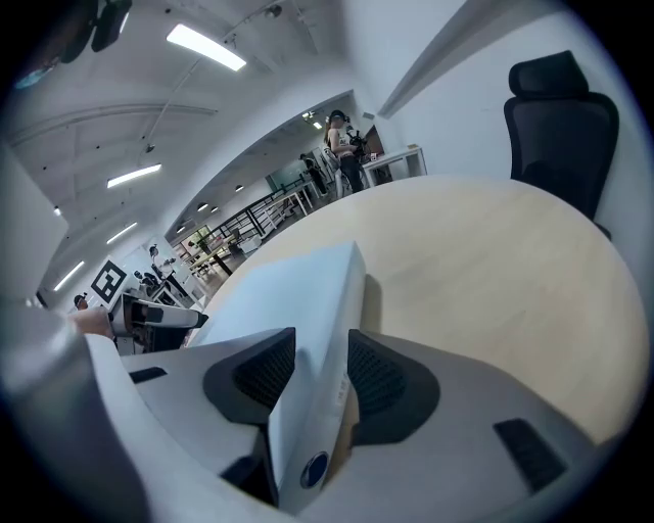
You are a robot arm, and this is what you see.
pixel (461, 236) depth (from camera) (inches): 8.2
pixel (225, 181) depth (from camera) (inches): 167.7
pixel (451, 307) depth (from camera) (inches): 5.4
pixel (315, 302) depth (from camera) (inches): 6.3
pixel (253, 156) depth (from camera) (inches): 160.0
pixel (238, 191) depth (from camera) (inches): 176.5
